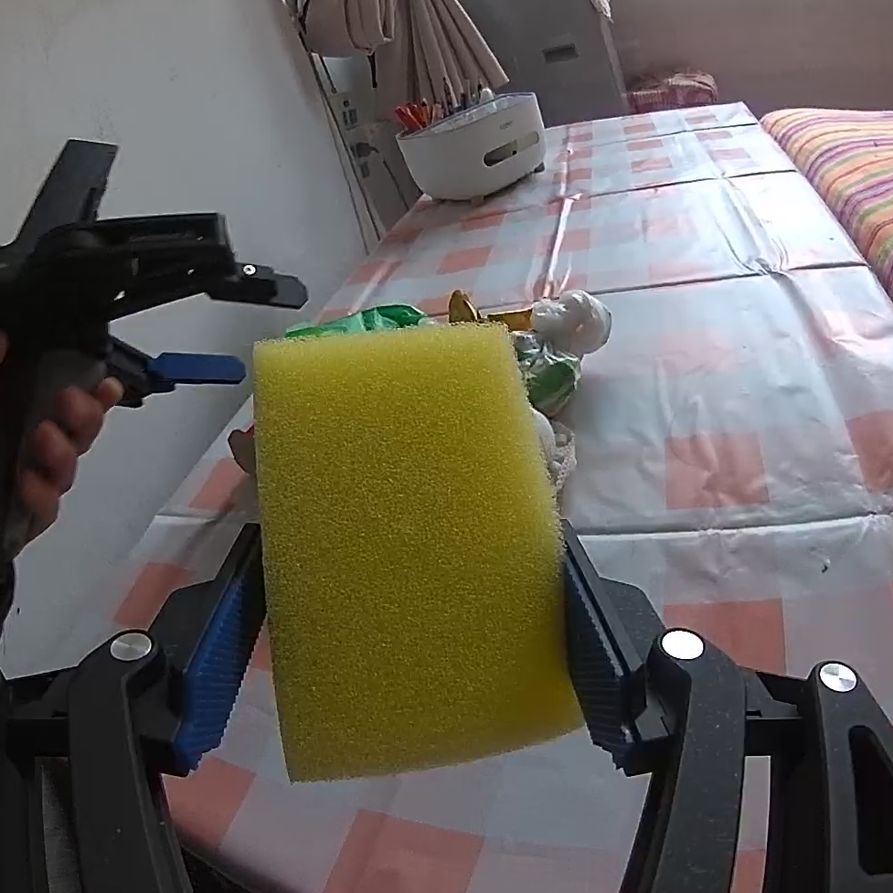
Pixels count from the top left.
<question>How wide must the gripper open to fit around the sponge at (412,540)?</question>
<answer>0.057 m</answer>
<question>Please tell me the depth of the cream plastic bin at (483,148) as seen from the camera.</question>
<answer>0.688 m</answer>
